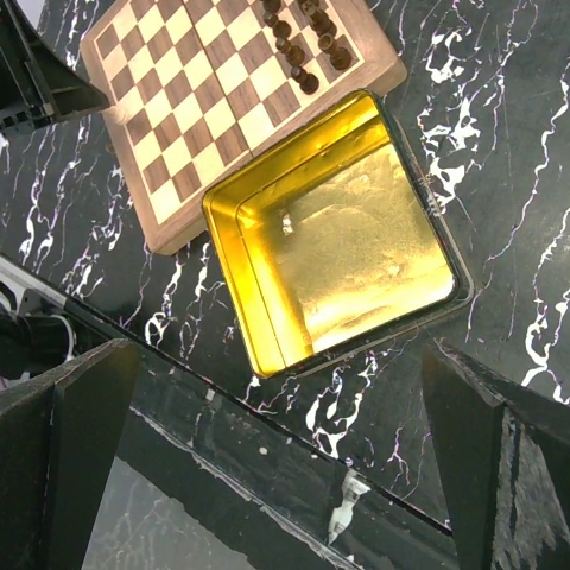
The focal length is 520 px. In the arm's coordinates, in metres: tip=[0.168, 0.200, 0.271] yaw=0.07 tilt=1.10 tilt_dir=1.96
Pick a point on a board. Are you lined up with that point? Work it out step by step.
Board: at (187, 65)
Where the gripper would land if lowered vertically: (477, 354)
Offset right in the picture ≈ -0.251 m
Offset up in the picture ≈ 0.283 m
Picture right, in the arm's axes = (cos(yaw), sin(yaw)) = (cos(0.07), sin(0.07)) = (0.998, 0.070)
Picture up, in the arm's axes = (-sin(yaw), cos(yaw)) = (-0.070, 0.998)
Move = offset right · picture right + offset up · picture up = -0.251 · (0.998, 0.070) + 0.283 · (-0.070, 0.998) = (-0.270, 0.265) m
Target = tip + move = (0.168, 0.200) + (-0.270, 0.265) = (-0.102, 0.465) m
Distance to move = √((-0.270)² + 0.265²) = 0.378 m
Lined up (within 0.02 m)? 0.378 ≥ 0.02, so no
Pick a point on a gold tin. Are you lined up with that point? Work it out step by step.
Gold tin: at (343, 267)
Where the gripper would land if lowered vertically: (477, 354)
Offset right in the picture ≈ -0.102 m
Offset up in the picture ≈ 0.072 m
Picture right, in the arm's axes = (cos(yaw), sin(yaw)) = (cos(0.07), sin(0.07)) = (0.998, 0.070)
Picture up, in the arm's axes = (-sin(yaw), cos(yaw)) = (-0.070, 0.998)
Move = offset right · picture right + offset up · picture up = -0.102 · (0.998, 0.070) + 0.072 · (-0.070, 0.998) = (-0.107, 0.065) m
Target = tip + move = (0.168, 0.200) + (-0.107, 0.065) = (0.061, 0.265) m
Distance to move = √((-0.107)² + 0.065²) = 0.125 m
Lined up (within 0.02 m)? 0.125 ≥ 0.02, so no
